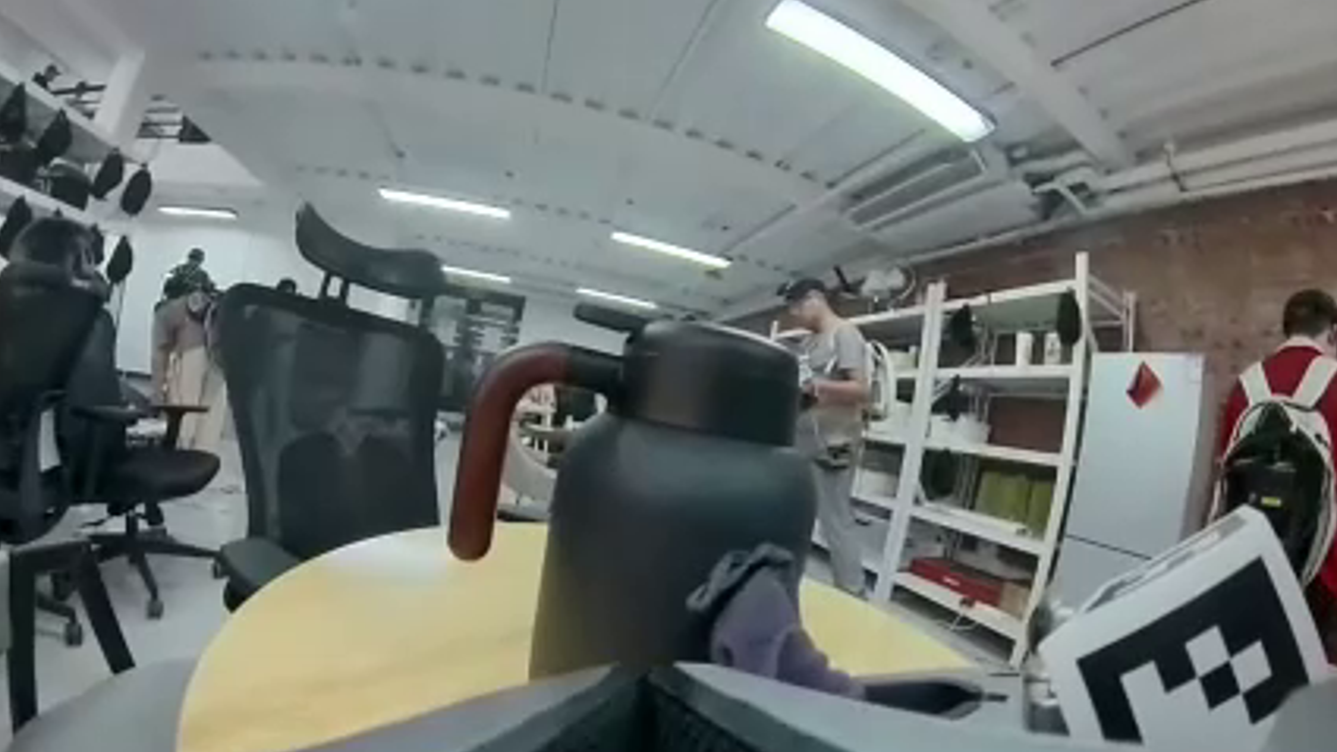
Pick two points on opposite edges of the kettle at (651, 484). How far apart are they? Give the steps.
Real span: about 16.3 cm
Edge pixels: (454, 502), (808, 470)
Span in the image = sqrt((808 - 454)^2 + (502 - 470)^2) = 355 px
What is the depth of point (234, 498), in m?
2.272
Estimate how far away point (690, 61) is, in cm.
228.0
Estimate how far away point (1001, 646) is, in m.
2.079
